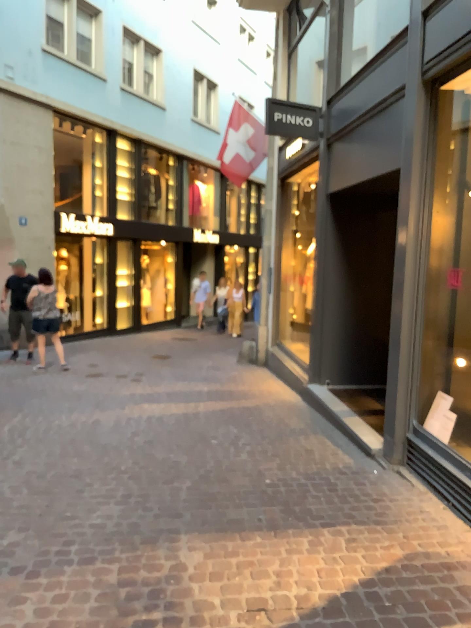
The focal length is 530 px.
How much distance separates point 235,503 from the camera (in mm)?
3264

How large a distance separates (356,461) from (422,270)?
5.02ft

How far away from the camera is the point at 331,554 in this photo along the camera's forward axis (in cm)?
261

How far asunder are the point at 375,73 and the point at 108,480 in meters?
4.03

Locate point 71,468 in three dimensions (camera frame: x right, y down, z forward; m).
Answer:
(-1.18, 1.17, 3.84)

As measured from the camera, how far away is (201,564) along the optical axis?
2.52 m

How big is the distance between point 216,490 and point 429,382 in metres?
1.78

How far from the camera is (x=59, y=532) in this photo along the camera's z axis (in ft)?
9.32

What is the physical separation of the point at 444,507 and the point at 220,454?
5.62 ft

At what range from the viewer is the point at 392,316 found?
406 cm

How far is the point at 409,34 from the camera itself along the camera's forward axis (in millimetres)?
3801

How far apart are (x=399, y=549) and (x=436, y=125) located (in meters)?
2.81

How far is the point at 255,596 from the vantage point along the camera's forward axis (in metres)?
2.26

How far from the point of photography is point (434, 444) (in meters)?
3.61

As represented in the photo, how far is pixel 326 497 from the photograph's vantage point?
11.0 ft

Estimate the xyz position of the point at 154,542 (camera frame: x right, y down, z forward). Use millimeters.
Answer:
(-413, 1214, 2734)

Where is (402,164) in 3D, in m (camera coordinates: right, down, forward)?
(1.25, -1.06, 3.94)
